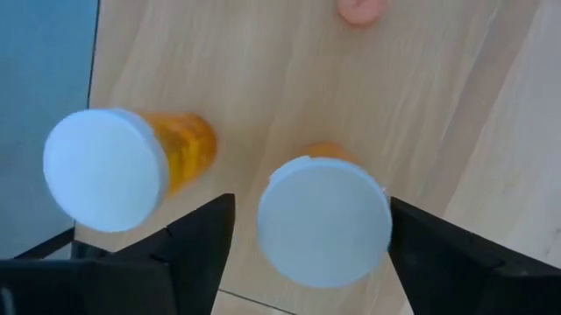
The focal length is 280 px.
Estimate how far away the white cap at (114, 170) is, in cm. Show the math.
Real span ≈ 4.5 cm
Endpoints: (44, 170), (167, 170)
Span in pixels = 167 − 44 = 123 px
Distance = focal length × real span ÷ span in pixels = 280 × 4.5 ÷ 123 = 10.2 cm
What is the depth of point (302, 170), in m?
0.087
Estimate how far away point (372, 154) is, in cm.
15.1
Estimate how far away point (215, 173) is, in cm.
16.4
